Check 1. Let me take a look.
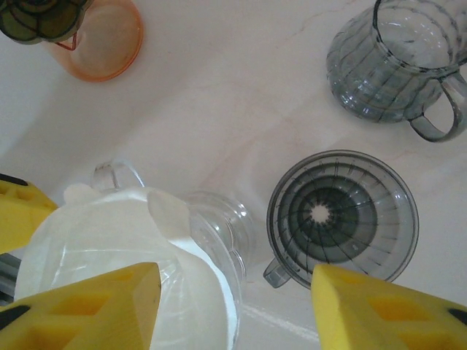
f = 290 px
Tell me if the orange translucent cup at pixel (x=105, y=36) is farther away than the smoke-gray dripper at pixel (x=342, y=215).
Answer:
yes
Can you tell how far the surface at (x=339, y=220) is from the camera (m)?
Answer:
0.272
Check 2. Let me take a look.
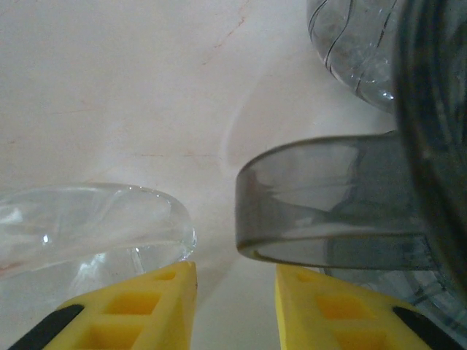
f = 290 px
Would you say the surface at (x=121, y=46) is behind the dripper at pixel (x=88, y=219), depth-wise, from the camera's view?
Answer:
yes
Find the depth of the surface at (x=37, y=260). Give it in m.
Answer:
0.135
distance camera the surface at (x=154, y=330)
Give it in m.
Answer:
0.055
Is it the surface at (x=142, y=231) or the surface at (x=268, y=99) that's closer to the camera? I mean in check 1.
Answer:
surface at (x=142, y=231)
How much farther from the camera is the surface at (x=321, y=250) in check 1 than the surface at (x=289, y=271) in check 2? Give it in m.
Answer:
0.165
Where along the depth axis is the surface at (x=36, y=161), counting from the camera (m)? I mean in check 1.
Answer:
0.330
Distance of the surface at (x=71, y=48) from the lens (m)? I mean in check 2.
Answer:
0.176
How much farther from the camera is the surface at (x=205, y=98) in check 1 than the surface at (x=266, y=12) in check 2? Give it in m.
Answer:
0.155
